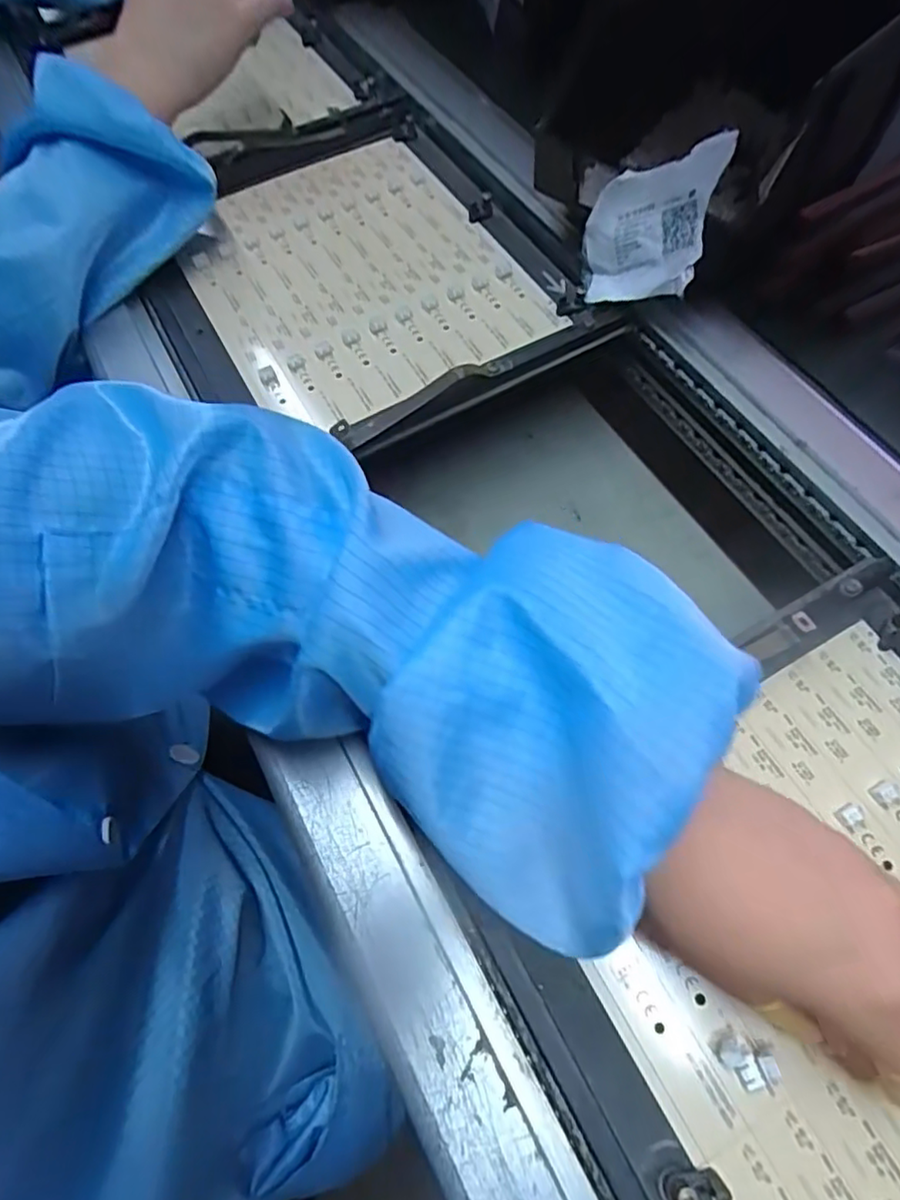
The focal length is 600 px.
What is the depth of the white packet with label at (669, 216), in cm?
36.7
